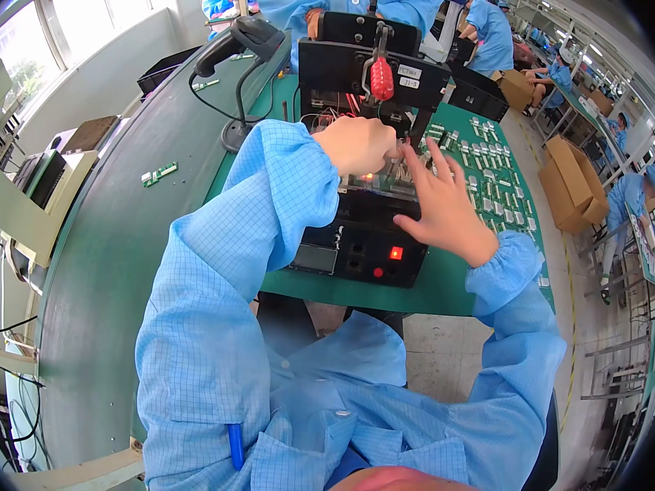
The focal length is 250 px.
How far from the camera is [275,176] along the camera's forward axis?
7.51 inches

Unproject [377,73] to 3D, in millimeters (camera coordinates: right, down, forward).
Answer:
(49, -162, 194)

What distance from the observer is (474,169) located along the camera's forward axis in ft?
1.818

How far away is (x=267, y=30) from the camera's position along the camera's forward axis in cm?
28.4

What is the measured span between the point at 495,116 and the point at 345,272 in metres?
1.745

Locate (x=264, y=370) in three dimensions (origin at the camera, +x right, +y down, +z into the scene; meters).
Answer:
(-0.065, 0.133, 0.237)

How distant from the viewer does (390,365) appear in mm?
534

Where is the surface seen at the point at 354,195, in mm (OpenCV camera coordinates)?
(41, -75, 371)

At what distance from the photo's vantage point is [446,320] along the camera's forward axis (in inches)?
45.67

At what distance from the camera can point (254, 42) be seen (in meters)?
0.283

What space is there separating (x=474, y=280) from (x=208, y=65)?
0.546 metres

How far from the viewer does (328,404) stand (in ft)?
0.988

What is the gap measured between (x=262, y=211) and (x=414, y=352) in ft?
3.703

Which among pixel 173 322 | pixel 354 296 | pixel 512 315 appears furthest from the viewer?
pixel 354 296

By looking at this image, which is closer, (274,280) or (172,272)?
(172,272)

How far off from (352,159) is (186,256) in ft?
0.591

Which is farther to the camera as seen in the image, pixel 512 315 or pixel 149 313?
pixel 512 315

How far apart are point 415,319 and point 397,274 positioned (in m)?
0.879

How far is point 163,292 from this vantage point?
192 mm

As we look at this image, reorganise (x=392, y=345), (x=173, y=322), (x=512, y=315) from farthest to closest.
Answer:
(x=392, y=345) → (x=512, y=315) → (x=173, y=322)

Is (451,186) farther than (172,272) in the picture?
Yes

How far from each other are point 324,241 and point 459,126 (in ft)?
1.976

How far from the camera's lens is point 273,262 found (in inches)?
10.51
